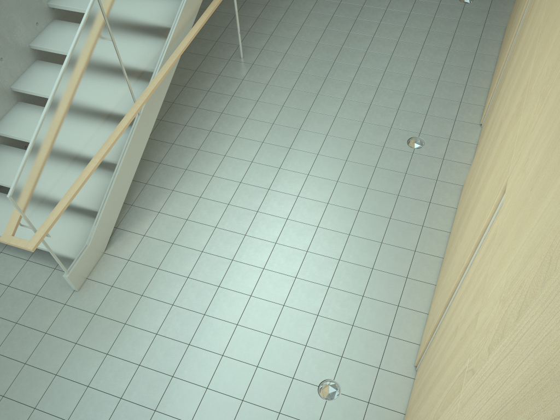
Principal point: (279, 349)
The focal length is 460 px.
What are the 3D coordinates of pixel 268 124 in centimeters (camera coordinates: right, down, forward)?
(-13, -256, 531)

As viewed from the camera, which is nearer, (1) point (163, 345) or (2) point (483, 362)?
(2) point (483, 362)

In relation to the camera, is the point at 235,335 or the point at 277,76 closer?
the point at 235,335

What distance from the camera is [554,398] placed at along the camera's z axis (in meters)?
0.80

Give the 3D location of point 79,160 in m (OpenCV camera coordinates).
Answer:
(-1.70, -1.60, 3.93)

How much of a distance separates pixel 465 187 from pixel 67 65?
11.5 feet

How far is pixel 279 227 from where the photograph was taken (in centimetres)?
462

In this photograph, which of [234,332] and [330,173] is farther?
[330,173]

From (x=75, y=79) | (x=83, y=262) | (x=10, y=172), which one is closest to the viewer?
(x=75, y=79)

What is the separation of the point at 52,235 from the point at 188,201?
1.46 metres

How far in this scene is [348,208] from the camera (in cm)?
469

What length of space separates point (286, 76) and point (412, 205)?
8.21 ft

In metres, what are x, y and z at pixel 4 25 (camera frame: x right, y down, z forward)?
(-2.72, -3.18, 4.57)

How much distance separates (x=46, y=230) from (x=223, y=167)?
2.14 m

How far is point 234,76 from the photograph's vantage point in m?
5.75

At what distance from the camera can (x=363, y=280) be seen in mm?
4284

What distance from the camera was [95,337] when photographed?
13.6 ft

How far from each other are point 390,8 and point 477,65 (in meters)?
1.60

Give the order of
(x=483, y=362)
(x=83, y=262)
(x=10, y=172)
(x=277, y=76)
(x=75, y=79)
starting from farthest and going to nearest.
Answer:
(x=277, y=76) > (x=10, y=172) > (x=83, y=262) > (x=75, y=79) > (x=483, y=362)

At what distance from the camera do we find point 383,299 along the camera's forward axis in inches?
165

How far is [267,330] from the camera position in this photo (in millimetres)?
4097

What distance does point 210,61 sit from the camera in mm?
5919

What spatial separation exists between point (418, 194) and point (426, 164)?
1.46 feet
